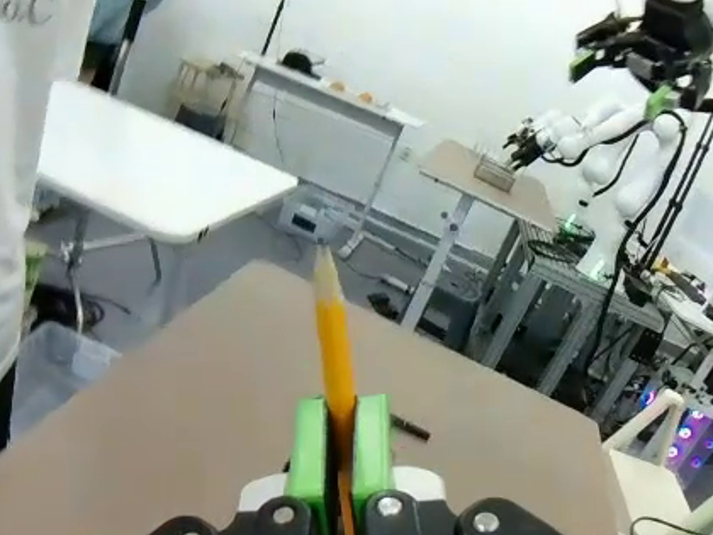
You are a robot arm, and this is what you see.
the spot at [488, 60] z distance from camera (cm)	390.5
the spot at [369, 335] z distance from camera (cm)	87.6
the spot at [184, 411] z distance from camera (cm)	58.1
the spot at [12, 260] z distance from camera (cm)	58.6
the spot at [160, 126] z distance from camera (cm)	141.6
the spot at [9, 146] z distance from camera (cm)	52.2
